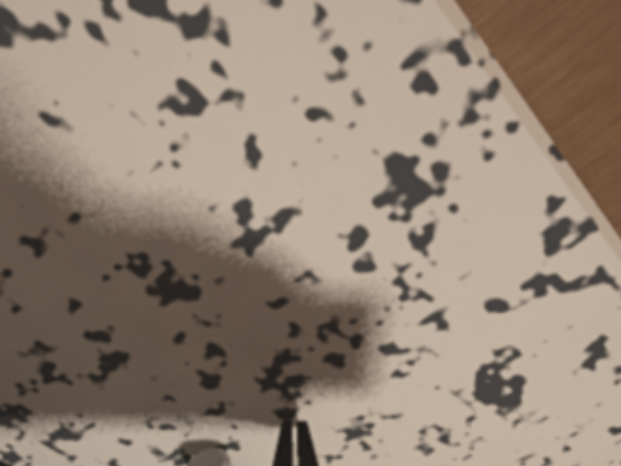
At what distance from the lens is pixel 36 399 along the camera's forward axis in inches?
4.16

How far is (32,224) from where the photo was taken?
8.6 cm

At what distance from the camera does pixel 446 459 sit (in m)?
0.116

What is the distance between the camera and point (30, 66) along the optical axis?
0.244ft

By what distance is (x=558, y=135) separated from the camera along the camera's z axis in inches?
40.74

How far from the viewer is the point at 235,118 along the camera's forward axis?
7.8cm

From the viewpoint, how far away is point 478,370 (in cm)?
10.3

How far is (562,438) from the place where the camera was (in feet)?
0.370
